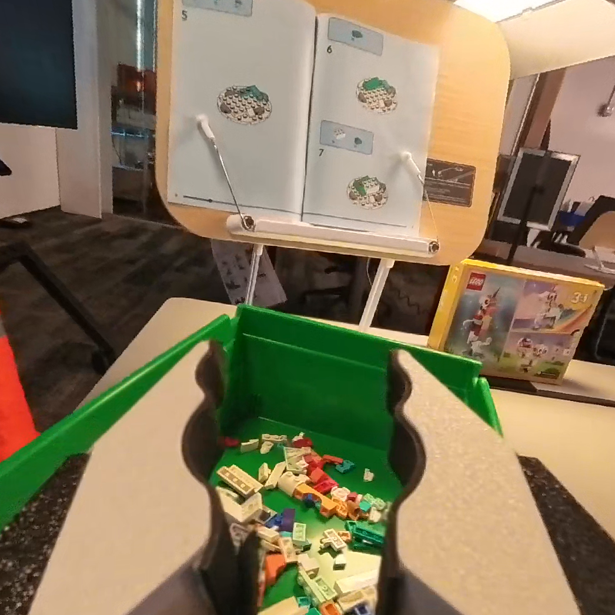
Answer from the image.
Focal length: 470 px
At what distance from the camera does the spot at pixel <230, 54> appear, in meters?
around 0.441 meters
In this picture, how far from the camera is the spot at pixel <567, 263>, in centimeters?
around 262.3 centimeters
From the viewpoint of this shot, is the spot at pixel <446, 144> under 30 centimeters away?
nope
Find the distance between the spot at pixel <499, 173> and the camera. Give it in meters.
around 3.315 meters
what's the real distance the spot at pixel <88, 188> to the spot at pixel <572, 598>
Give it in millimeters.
around 5620 millimeters
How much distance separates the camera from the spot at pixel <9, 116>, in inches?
around 64.0 inches
